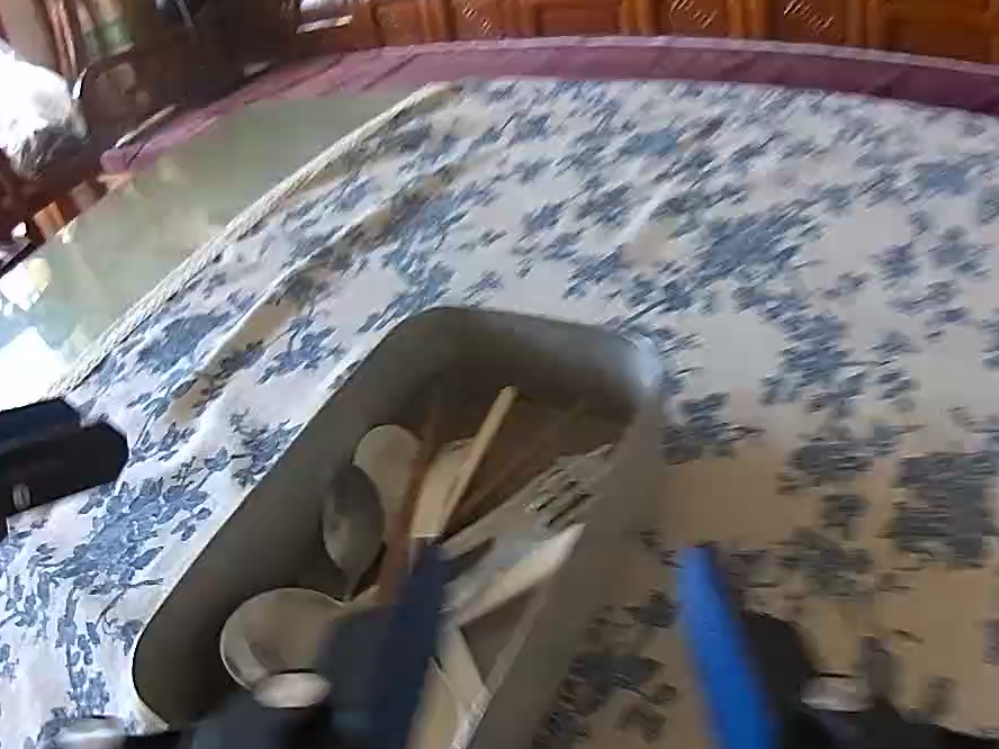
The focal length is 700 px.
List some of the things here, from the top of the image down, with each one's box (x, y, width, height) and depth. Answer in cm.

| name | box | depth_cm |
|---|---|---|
| wooden chopstick | [377, 389, 64, 216] | 26.0 |
| metal spoon | [321, 463, 65, 139] | 27.1 |
| metal spoon | [219, 588, 124, 104] | 22.6 |

